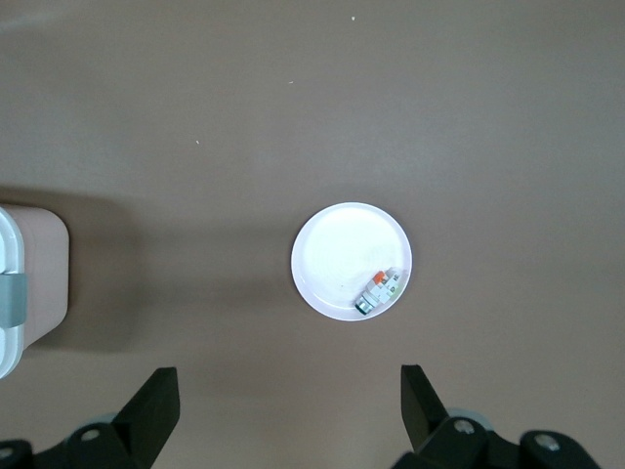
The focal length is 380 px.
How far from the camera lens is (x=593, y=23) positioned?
1.801 ft

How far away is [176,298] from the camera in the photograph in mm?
606

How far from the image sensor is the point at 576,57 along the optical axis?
1.820ft

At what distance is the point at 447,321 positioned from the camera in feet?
1.99

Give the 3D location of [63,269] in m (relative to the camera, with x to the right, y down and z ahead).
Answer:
(-0.383, 0.051, 0.573)

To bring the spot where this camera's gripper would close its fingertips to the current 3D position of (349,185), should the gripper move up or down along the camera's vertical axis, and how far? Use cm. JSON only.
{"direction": "up", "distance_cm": 13.8}

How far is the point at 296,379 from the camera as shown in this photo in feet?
2.04

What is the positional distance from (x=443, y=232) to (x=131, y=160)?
496 millimetres

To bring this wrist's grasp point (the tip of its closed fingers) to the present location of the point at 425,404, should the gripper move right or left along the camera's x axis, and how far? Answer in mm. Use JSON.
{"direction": "right", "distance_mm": 46}

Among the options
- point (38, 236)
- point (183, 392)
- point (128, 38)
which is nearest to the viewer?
point (38, 236)

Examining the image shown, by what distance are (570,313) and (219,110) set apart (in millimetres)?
640

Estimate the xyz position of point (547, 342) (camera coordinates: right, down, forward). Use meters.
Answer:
(0.379, 0.173, 0.610)

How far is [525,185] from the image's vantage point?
0.58 metres

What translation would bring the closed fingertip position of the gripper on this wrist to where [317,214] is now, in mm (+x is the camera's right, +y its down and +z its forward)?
(16, -92, 406)

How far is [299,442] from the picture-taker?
0.63 meters

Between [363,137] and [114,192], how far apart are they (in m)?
0.40

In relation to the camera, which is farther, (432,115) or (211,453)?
(211,453)

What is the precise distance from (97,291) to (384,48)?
0.59m

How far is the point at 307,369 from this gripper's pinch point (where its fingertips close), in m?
0.48

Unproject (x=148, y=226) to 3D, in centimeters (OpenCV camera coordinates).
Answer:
(-26.0, -1.6, 59.1)

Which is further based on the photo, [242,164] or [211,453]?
[211,453]

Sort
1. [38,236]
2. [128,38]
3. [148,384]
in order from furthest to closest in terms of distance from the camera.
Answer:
[128,38]
[38,236]
[148,384]

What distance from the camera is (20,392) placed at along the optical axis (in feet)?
2.06

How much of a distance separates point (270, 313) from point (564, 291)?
0.47m

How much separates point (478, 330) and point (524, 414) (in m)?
0.17

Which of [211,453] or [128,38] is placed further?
[211,453]

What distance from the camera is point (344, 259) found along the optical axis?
591 mm
